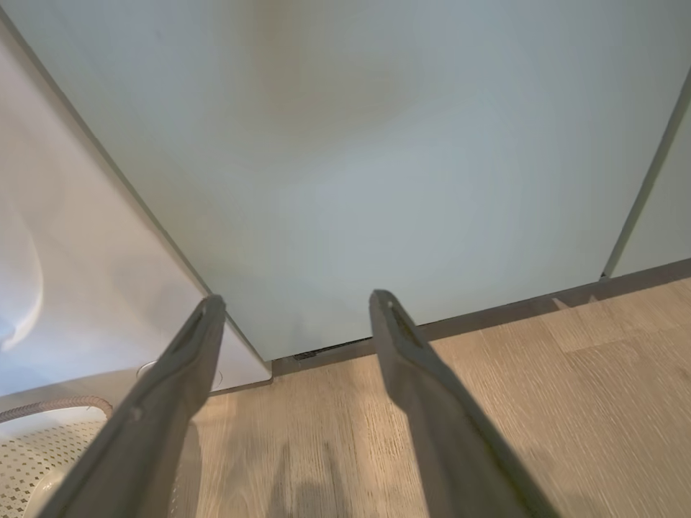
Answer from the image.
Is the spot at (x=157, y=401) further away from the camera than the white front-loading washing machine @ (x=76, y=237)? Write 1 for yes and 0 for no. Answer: 0
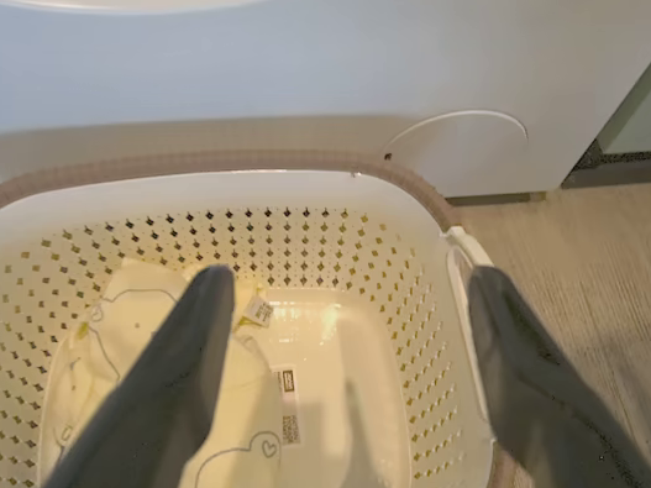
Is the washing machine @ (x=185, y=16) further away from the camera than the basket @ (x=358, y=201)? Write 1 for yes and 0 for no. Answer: 0
